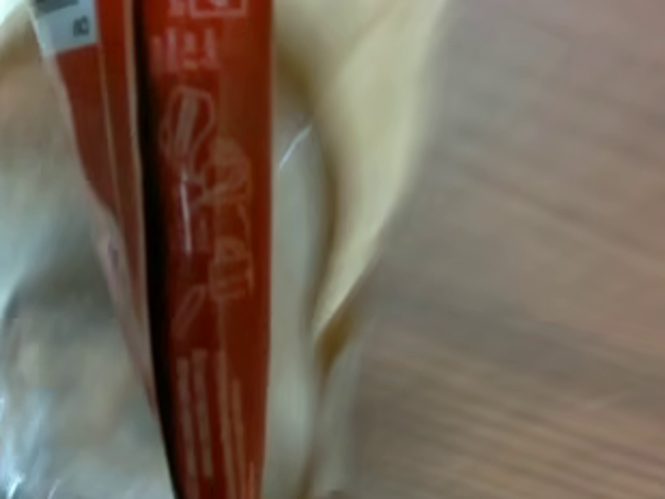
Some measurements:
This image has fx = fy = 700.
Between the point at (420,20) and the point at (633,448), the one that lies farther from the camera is the point at (633,448).
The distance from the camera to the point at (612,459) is 144 millimetres.
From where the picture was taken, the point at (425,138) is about 126 millimetres away.
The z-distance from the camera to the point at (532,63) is 129 millimetres.
